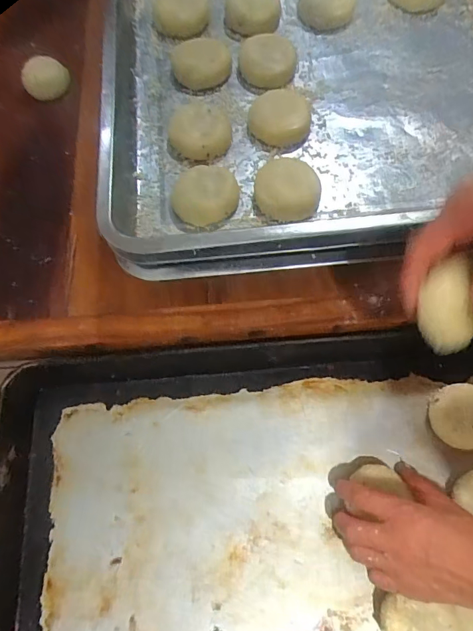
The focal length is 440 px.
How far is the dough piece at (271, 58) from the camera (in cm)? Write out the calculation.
Endpoints: (237, 61), (297, 61)
True size ~ 6.3 cm
Apparent size = 297 - 237 = 60 px
Distance from the camera = focal length * true size / apparent size = 440 * 6.3 / 60 = 46.2 cm
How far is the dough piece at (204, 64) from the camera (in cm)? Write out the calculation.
Endpoints: (170, 64), (231, 64)
True size ~ 6.4 cm
Apparent size = 231 - 170 = 61 px
Distance from the camera = focal length * true size / apparent size = 440 * 6.4 / 61 = 46.2 cm
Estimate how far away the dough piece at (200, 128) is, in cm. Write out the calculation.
Endpoints: (167, 133), (231, 133)
True size ~ 6.3 cm
Apparent size = 231 - 167 = 64 px
Distance from the camera = focal length * true size / apparent size = 440 * 6.3 / 64 = 43.3 cm
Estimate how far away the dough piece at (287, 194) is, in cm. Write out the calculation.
Endpoints: (253, 189), (321, 189)
True size ~ 6.1 cm
Apparent size = 321 - 253 = 68 px
Distance from the camera = focal length * true size / apparent size = 440 * 6.1 / 68 = 39.5 cm
